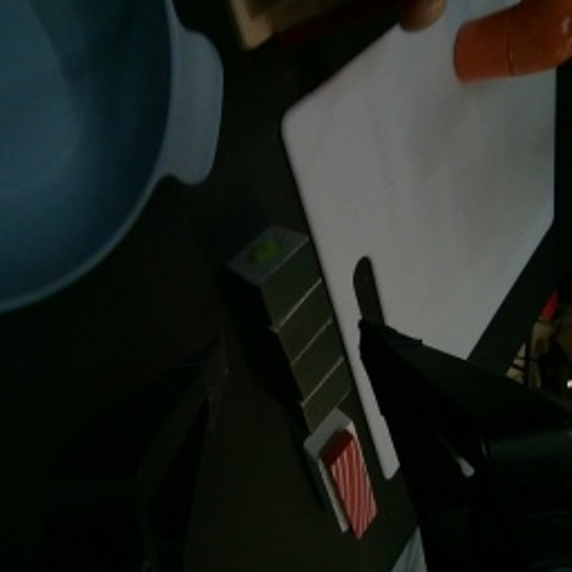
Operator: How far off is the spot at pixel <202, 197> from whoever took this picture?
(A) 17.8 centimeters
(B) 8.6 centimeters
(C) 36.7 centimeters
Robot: (A) 17.8 centimeters
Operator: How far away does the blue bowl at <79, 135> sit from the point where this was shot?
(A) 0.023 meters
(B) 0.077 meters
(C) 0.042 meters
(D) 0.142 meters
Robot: (D) 0.142 meters
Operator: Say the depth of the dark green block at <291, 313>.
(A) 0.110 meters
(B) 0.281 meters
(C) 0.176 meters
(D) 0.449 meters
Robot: (C) 0.176 meters
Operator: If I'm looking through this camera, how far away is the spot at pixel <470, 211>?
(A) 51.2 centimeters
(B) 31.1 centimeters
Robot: (B) 31.1 centimeters
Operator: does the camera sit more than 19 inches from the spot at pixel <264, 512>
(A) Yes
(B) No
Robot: (B) No
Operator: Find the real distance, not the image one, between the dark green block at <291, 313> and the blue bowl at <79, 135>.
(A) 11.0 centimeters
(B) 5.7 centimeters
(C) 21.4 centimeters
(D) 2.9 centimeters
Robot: (A) 11.0 centimeters
